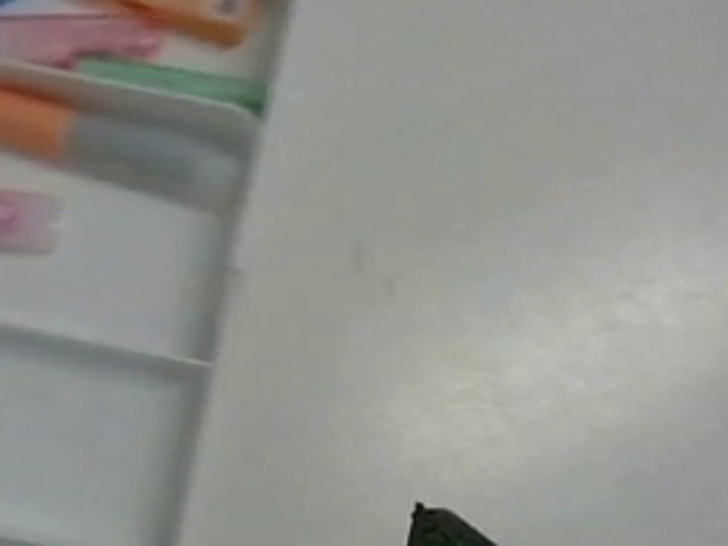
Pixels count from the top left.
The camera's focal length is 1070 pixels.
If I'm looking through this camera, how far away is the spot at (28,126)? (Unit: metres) ~0.43 metres
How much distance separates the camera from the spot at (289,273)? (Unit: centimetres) ~46 centimetres
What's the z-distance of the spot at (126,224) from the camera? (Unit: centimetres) ~44 centimetres
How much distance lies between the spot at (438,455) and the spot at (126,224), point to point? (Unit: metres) ~0.16 metres
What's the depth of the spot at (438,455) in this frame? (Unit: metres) ~0.45 metres
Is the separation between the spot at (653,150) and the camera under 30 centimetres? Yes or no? No
